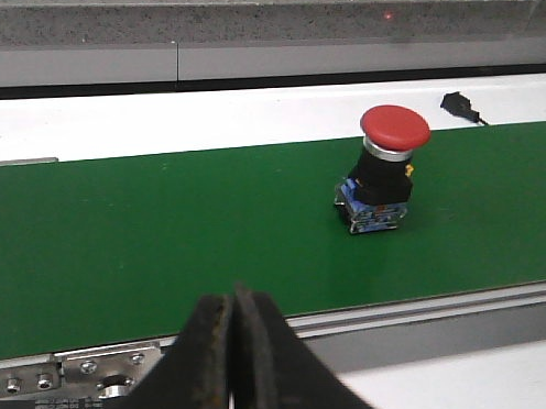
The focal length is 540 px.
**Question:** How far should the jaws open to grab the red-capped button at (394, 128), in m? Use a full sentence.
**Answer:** The breadth of the red-capped button at (394, 128) is about 0.036 metres.

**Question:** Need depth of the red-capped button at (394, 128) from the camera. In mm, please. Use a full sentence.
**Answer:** The red-capped button at (394, 128) is at a depth of 292 millimetres.

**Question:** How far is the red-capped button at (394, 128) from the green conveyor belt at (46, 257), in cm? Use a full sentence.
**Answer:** The 3D distance between the red-capped button at (394, 128) and the green conveyor belt at (46, 257) comes to 20.9 centimetres.

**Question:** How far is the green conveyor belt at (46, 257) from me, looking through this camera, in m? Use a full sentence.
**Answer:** Measured from the camera, the green conveyor belt at (46, 257) is 0.315 metres away.

